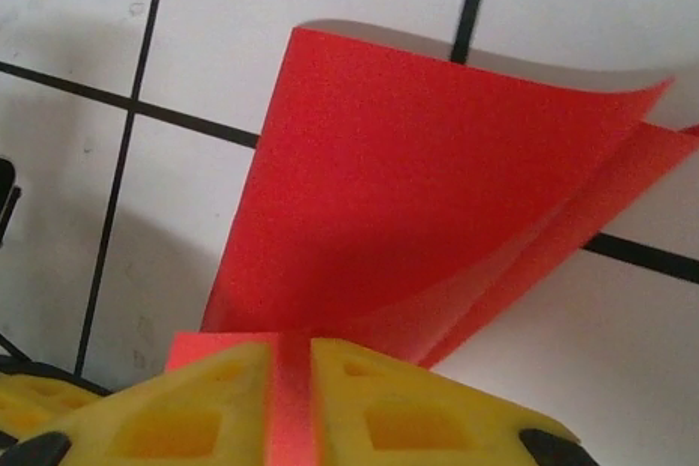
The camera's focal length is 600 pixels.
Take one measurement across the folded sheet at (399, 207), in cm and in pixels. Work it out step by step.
Physical size ≈ 7.7 cm
Endpoints: (281, 67), (492, 317)
Size in pixels = √((492 − 281)² + (317 − 67)²) = 327 px
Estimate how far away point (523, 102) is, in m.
0.11
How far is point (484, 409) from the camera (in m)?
0.07
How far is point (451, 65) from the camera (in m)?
0.12
